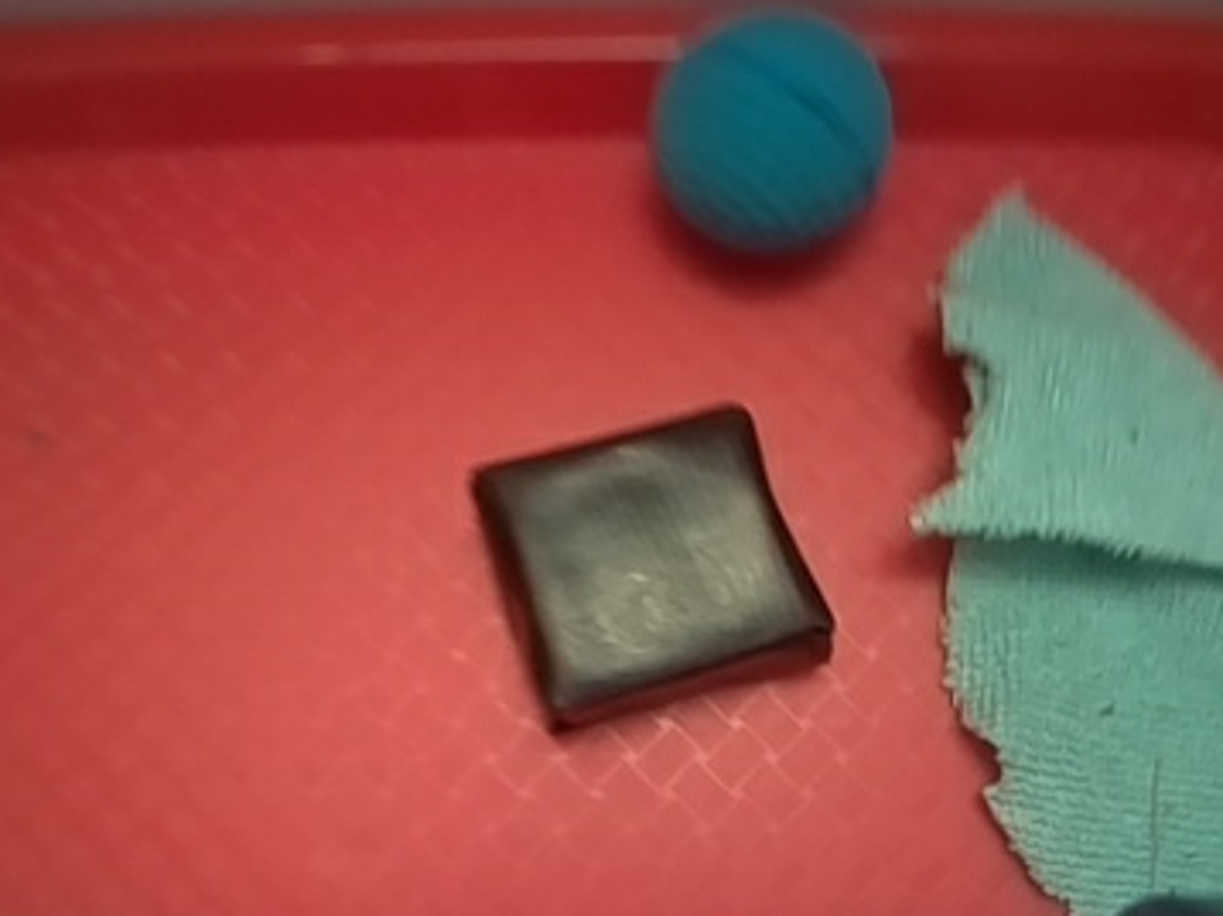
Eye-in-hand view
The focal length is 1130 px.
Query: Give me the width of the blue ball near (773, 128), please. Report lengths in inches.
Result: 1.7in
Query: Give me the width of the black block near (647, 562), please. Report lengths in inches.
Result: 1.8in
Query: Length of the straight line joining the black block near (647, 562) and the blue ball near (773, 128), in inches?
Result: 3.1in
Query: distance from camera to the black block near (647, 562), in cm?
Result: 18.3cm
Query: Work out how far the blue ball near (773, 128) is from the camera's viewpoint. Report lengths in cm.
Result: 19.1cm
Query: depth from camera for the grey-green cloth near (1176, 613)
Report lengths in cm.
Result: 19.2cm
